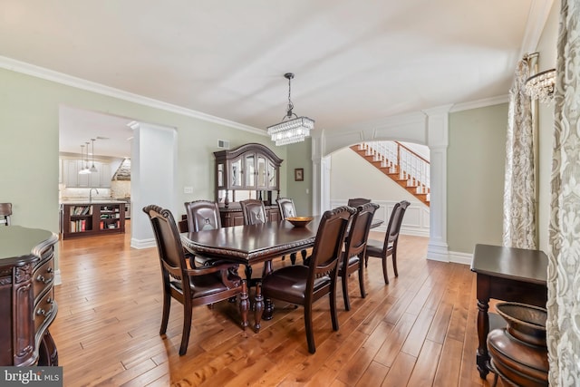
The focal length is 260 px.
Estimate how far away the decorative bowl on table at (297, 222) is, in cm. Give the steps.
Edges: (285, 219), (312, 219)
Real size ≈ 30.6 cm
Size in pixels = 312 - 285 = 27 px
Depth = focal length × real size / size in pixels = 260 × 30.6 / 27 = 294.7 cm
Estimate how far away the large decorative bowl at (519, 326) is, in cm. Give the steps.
Edges: (497, 311), (547, 311)
Real size ≈ 22.3 cm
Size in pixels = 547 - 497 = 50 px
Depth = focal length × real size / size in pixels = 260 × 22.3 / 50 = 116.0 cm
